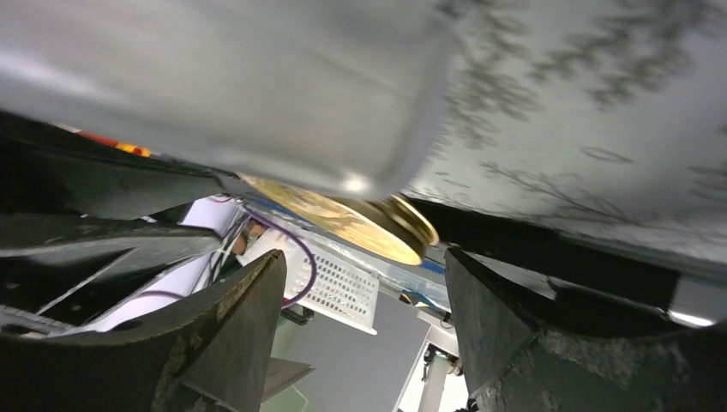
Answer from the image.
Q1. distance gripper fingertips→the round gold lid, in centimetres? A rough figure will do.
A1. 4 cm

